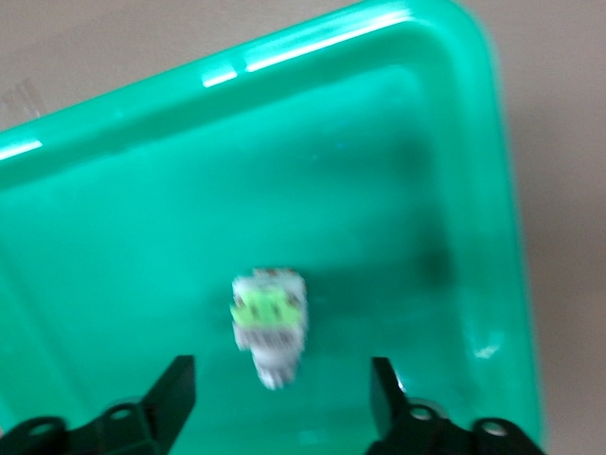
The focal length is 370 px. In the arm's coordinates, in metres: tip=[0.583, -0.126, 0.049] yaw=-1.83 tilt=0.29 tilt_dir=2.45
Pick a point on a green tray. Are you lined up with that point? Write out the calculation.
Green tray: at (113, 217)
Where the gripper would land: (295, 323)
Gap right in the picture: about -0.109 m
Gap up in the picture: about 0.052 m
Picture right, in the arm's axes = (cos(yaw), sin(yaw)) = (cos(-1.83), sin(-1.83)) = (-0.256, -0.967)
Picture up, in the arm's axes = (-sin(yaw), cos(yaw)) = (0.967, -0.256)
Move = gap right * picture right + gap up * picture up = -0.109 * (-0.256, -0.967) + 0.052 * (0.967, -0.256) = (0.078, 0.092) m
Target = tip + move = (0.583, -0.126) + (0.078, 0.092) = (0.661, -0.034) m
Length of the move = sqrt(0.078^2 + 0.092^2) = 0.121 m
Lined up (within 0.02 m)? 0.121 >= 0.02, so no
